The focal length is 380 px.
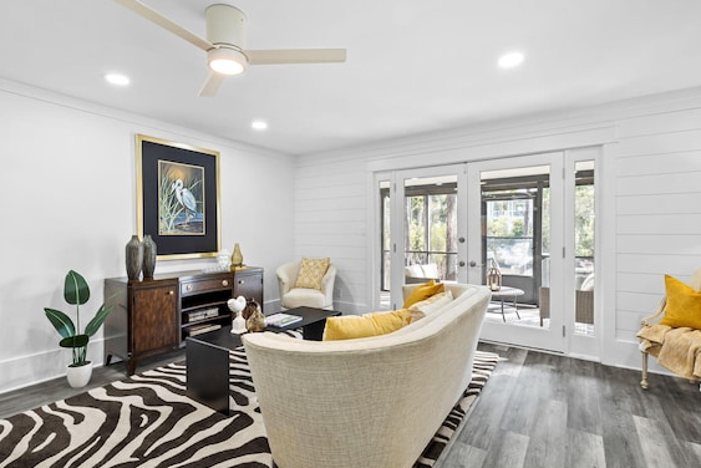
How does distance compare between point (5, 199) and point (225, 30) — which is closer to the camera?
point (225, 30)

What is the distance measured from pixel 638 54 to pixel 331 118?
2.53 meters

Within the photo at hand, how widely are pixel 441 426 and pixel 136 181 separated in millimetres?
3489

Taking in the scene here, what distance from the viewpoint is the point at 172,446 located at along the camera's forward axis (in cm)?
209

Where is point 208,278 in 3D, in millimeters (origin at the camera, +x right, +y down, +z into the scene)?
(-1470, 456, 3805)

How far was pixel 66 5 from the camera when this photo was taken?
1.94 m

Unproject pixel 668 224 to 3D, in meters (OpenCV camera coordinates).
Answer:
(2.72, -0.08, 3.37)

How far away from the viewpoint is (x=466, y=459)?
2.07 metres

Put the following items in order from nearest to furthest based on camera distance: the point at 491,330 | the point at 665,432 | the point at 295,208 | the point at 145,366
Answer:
the point at 665,432 → the point at 145,366 → the point at 491,330 → the point at 295,208

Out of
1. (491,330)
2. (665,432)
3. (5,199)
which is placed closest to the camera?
(665,432)

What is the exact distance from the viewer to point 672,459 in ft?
6.99

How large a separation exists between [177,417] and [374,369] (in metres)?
1.66

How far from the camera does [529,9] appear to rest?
2.10 m

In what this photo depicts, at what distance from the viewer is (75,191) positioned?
325 centimetres

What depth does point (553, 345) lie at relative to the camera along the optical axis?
154 inches

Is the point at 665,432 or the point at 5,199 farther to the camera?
the point at 5,199

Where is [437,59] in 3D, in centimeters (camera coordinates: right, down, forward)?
(60, -122, 266)

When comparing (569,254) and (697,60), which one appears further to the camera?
(569,254)

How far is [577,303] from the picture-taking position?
3.84 metres

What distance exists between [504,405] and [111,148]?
4037 mm

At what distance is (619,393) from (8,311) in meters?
4.78

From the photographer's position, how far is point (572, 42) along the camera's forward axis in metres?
2.49

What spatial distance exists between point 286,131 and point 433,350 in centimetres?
344
